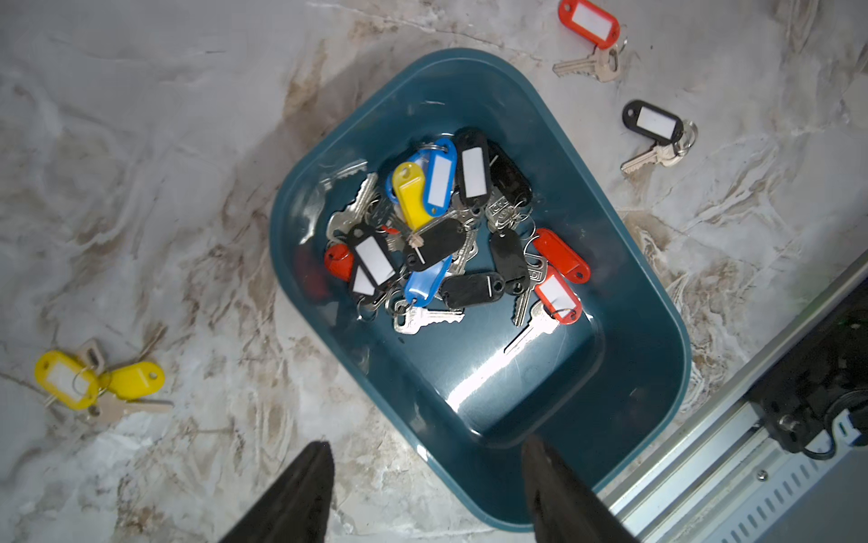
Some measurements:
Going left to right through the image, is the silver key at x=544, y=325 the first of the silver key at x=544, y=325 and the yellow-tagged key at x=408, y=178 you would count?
No
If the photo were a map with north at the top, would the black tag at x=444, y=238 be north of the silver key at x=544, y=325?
Yes
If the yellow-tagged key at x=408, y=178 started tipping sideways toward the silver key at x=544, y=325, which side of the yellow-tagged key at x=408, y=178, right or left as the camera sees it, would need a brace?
Right
